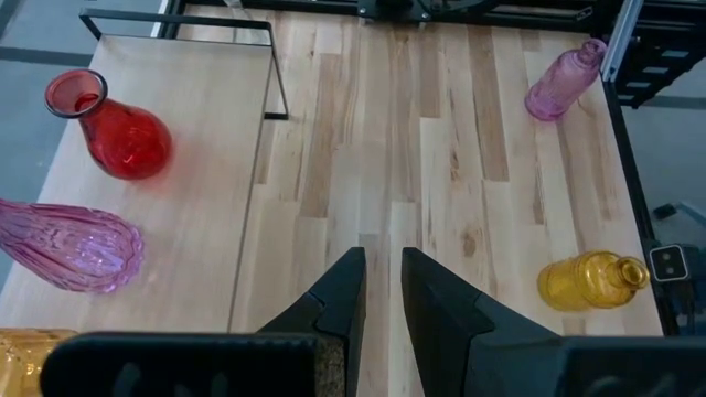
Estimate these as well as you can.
As pictured, is the red vase @ 128,139 to the right or the left of the gripper fingers?
Answer: Left.
To line up with the yellow vase @ 594,280, should the gripper slide right or left?
Answer: Right.
gripper close to the pink vase @ 72,243: should it move right or left to back off?
Answer: Right.
The pink vase @ 72,243 is fixed. To meet it, should the yellow vase @ 594,280 go farther from the camera or closer to the camera? Reply with one of those two words.
Answer: Closer.
